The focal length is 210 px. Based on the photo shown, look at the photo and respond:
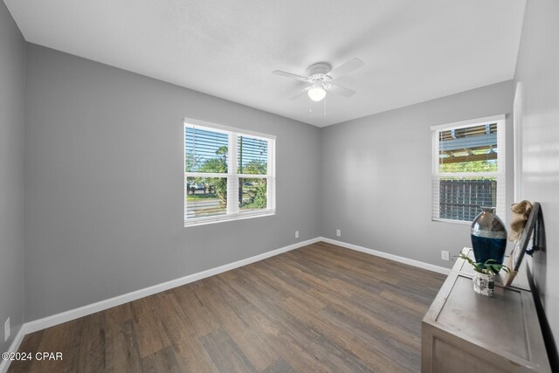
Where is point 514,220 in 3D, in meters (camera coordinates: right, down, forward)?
(1.27, 0.18, 1.15)

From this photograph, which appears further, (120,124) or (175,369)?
(120,124)

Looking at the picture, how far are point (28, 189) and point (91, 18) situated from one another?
1.53m

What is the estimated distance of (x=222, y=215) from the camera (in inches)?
126

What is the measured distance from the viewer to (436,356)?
0.96 metres

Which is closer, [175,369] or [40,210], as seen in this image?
[175,369]

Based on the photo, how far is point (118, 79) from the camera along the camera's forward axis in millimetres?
2297

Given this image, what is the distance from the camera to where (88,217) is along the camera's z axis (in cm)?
213

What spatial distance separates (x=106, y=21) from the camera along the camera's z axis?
165 centimetres

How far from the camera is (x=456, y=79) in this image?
250cm

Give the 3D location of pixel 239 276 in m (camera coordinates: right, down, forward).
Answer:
(-0.55, 1.25, 2.97)

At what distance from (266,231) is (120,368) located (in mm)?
2408

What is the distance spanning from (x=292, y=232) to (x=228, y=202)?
147 cm

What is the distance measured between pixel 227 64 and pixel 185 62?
0.43 m

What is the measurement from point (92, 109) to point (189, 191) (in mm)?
1303

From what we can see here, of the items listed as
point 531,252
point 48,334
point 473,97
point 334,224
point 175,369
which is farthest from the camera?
point 334,224

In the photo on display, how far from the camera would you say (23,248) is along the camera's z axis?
6.03ft

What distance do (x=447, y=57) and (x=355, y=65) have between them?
103cm

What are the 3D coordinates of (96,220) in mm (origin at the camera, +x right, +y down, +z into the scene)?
(-1860, 346, 2166)

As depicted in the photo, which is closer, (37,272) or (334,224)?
(37,272)

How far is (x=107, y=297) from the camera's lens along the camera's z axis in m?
2.23

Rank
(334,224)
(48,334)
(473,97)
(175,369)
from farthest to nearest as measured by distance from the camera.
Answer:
(334,224), (473,97), (48,334), (175,369)

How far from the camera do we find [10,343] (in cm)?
160
